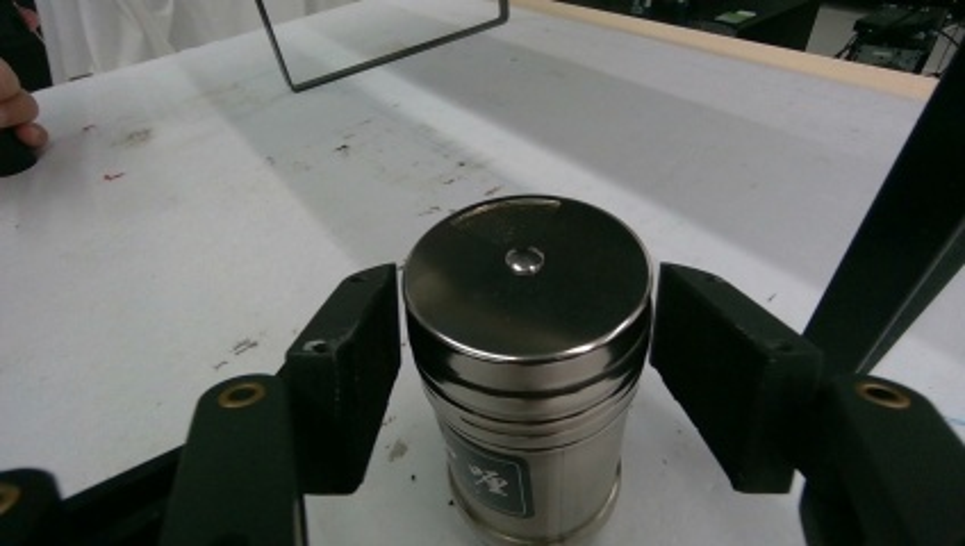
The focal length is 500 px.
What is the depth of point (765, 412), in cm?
6.9
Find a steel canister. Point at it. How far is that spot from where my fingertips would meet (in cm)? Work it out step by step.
Where the fingertips would meet: at (521, 301), depth ≈ 11.2 cm
Steel canister: at (526, 280), depth ≈ 7.1 cm
Forward = object depth − fingertip depth = 7.1 − 11.2 = -4.1 cm
Right of the fingertips ≈ -0.2 cm
Down from the fingertips ≈ -0.5 cm
Distance = √(forward² + right² + down²) = √((-4.1)² + (-0.2)² + (-0.5)²) = 4.1 cm
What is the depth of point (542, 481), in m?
0.079
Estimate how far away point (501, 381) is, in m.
0.063
